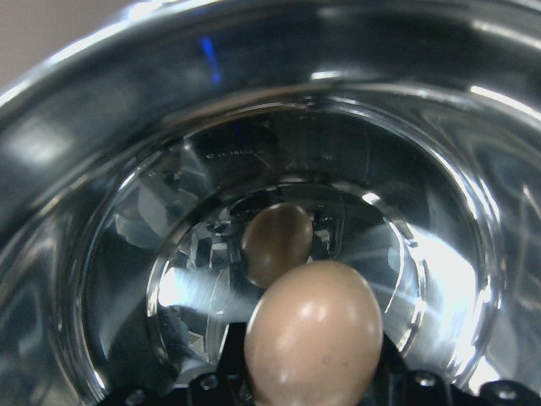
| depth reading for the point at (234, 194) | 6.7 in |
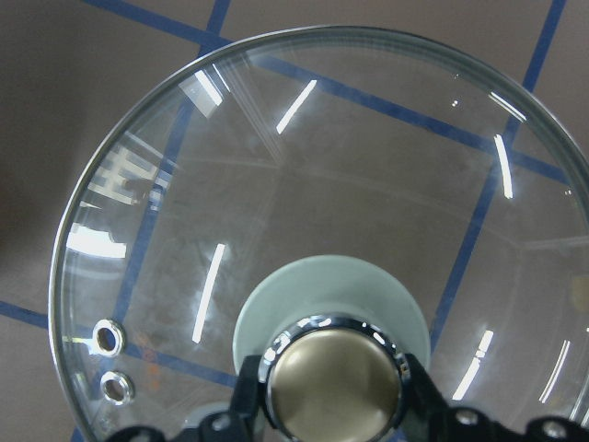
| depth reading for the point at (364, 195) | 12.0 in |
